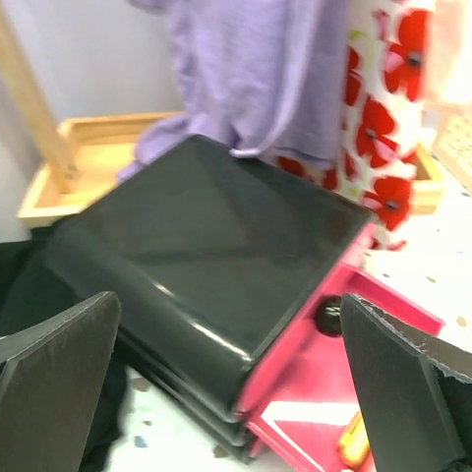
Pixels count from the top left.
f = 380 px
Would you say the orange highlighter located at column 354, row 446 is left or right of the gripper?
Right
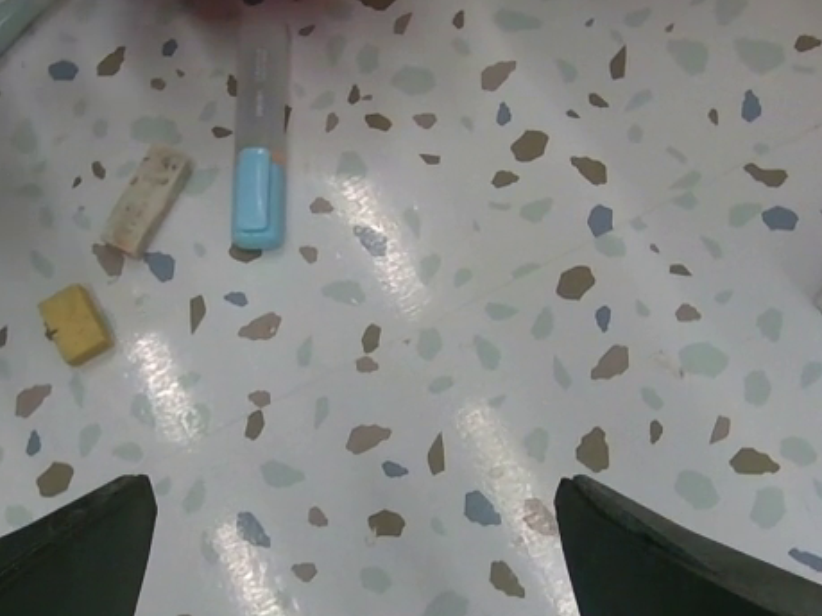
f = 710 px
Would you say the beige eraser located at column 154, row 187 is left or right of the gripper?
Left
